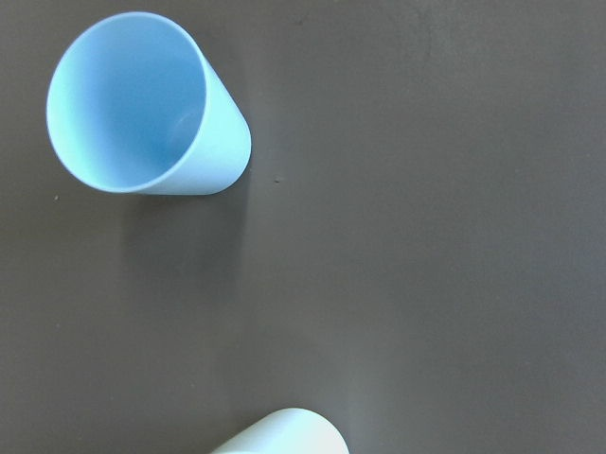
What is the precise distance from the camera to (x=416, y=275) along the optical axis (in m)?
0.233

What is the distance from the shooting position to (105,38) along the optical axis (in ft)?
0.635

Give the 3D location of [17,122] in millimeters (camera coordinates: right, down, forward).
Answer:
(-193, -70, 294)

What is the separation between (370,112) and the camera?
0.245m

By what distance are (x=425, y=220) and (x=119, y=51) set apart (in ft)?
0.565

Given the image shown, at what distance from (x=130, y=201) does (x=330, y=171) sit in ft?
0.415

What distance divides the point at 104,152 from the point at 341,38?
0.144m

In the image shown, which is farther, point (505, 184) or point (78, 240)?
point (78, 240)

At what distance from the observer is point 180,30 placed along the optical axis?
0.587ft

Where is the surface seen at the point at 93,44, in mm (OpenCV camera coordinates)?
(-93, -80, 194)

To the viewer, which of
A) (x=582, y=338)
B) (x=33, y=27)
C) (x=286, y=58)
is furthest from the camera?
(x=33, y=27)

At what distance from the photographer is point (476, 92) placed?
0.234 m

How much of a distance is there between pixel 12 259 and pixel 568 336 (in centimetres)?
33.0

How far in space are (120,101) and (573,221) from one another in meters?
0.237

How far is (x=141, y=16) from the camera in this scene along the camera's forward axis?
183mm

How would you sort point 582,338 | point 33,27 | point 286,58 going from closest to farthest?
1. point 582,338
2. point 286,58
3. point 33,27

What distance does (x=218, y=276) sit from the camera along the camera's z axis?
0.839ft

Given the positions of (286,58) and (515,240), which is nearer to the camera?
(515,240)

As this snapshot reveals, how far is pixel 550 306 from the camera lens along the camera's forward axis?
218 mm

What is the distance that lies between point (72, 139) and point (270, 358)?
150 mm

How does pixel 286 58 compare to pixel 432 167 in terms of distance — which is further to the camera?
pixel 286 58

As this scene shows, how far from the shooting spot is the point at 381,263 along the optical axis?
23.7cm

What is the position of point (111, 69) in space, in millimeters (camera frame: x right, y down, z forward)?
(-92, -75, 208)
